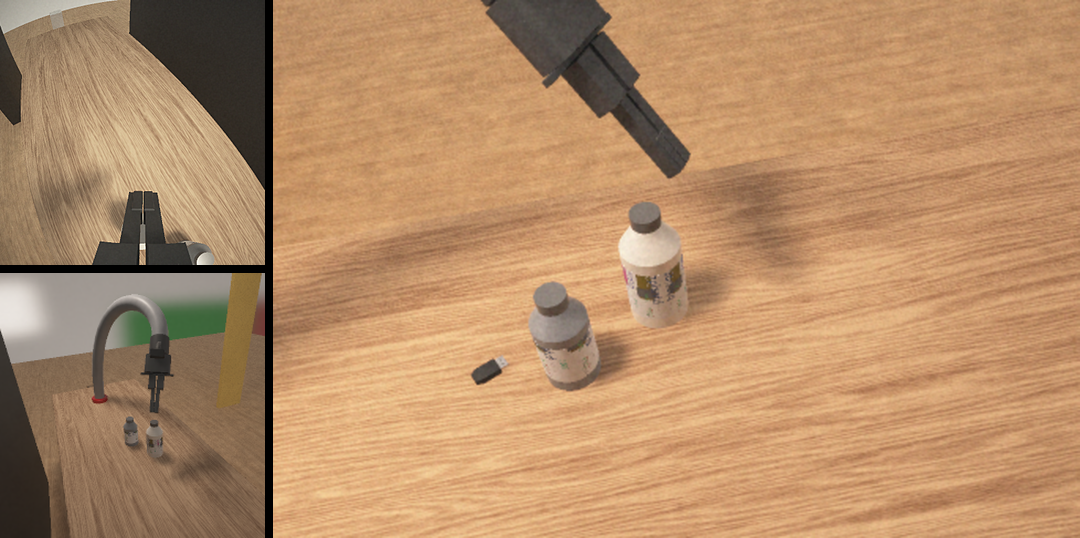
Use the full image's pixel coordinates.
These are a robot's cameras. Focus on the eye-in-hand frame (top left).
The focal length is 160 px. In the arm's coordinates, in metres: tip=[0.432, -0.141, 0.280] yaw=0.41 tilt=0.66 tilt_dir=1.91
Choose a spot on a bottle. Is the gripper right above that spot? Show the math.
Bottle: at (199, 253)
Going straight down, the gripper lands at: (137, 211)
Gap right in the picture ≈ 0.096 m
Gap up in the picture ≈ -0.081 m
Picture right, in the arm's axes = (cos(yaw), sin(yaw)) = (cos(0.41), sin(0.41)) = (0.917, 0.399)
Picture up, in the arm's axes = (-sin(yaw), cos(yaw)) = (-0.399, 0.917)
Move = gap right × picture right + gap up × picture up = 0.096 × (0.917, 0.399) + (-0.081) × (-0.399, 0.917) = (0.120, -0.036) m
Target = tip + move = (0.432, -0.141) + (0.120, -0.036) = (0.552, -0.177) m
Distance to move = √(0.120² + (-0.036)²) = 0.125 m
Lined up (within 0.02 m)? 0.125 ≥ 0.02, so no
